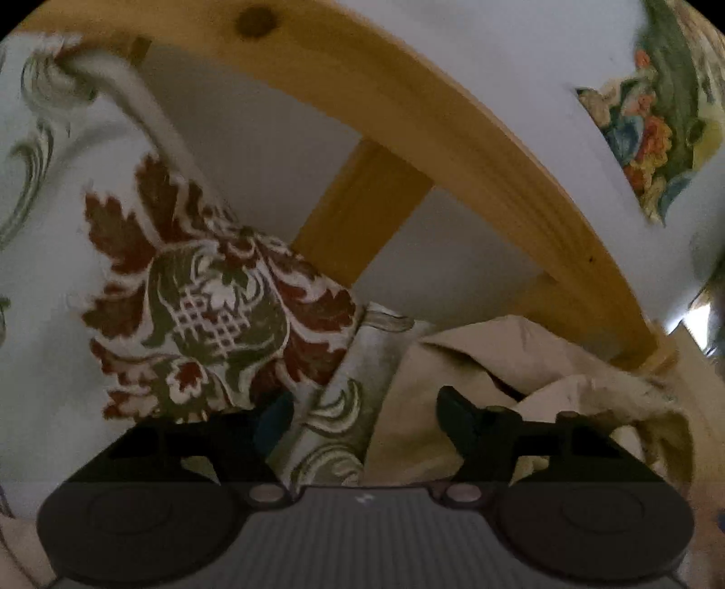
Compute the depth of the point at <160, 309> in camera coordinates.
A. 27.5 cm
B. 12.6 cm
B. 12.6 cm
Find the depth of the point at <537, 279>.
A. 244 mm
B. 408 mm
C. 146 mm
A. 244 mm
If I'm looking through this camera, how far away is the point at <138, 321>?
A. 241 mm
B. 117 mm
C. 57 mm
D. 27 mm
B. 117 mm
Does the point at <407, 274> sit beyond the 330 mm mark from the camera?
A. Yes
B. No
B. No
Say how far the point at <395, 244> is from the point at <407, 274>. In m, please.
0.025 m
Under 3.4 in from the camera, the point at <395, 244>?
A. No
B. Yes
A. No
